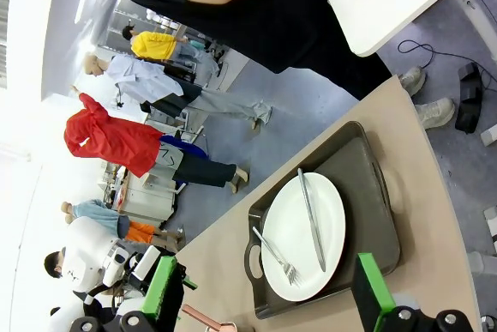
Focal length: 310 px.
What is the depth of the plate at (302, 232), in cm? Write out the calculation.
Actual size ~ 25.1 cm
Edges: (299, 299), (307, 173)
Apparent size = sqrt((307 - 299)**2 + (299 - 173)**2) = 126 px
Depth = focal length * actual size / apparent size = 310 * 25.1 / 126 = 61.8 cm
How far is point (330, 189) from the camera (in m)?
0.573
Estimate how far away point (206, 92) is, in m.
2.510
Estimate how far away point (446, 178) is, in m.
1.257
